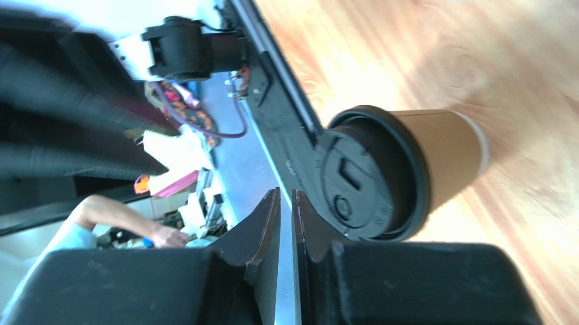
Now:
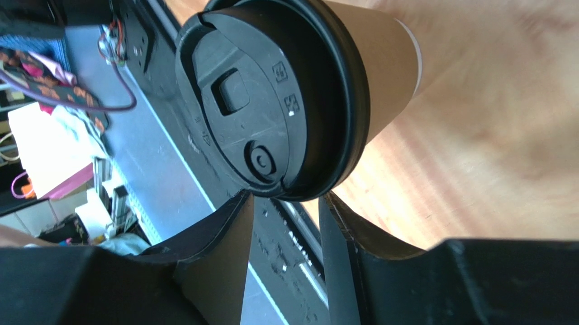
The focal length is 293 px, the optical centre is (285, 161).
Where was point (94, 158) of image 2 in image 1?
[202, 168]
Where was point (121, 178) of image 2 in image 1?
[221, 187]
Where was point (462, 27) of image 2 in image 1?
[525, 106]
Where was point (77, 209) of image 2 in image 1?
[179, 209]
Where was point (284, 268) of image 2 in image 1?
hidden
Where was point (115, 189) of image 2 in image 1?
[214, 196]
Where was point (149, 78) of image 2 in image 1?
[261, 111]
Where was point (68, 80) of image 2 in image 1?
[194, 105]
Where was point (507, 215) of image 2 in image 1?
[567, 263]
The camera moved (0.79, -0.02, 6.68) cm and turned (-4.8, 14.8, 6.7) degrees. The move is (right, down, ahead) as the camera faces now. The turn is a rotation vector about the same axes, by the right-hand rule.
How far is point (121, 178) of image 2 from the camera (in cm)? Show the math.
Match in image 1: (221, 187)
Lens distortion: small
With the camera's turn undone = (221, 187) rotated by (4.8, -14.8, -6.7) degrees = (138, 176)
Shift in x = 138 - 121 = 17 px
Pixels from centre = 138 - 285 = -147 px
Depth = (focal length * move right - pixels from centre * move ahead) / shift = (293 * 0.79 - (-147) * 6.68) / 17 = (231.47 - (-981.96)) / 17 = 1213.43 / 17 = 71.4 cm
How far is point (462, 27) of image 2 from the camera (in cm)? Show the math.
Match in image 1: (525, 106)
Lens distortion: small
With the camera's turn undone = (525, 106) rotated by (4.8, -14.8, -6.7) degrees = (414, 70)
Shift in x = 414 - 462 = -48 px
Pixels from centre = 414 - 285 = 129 px
Depth = (focal length * move right - pixels from centre * move ahead) / shift = (293 * 0.79 - 129 * 6.68) / (-48) = (231.47 - 861.72) / (-48) = -630.25 / (-48) = 13.1 cm
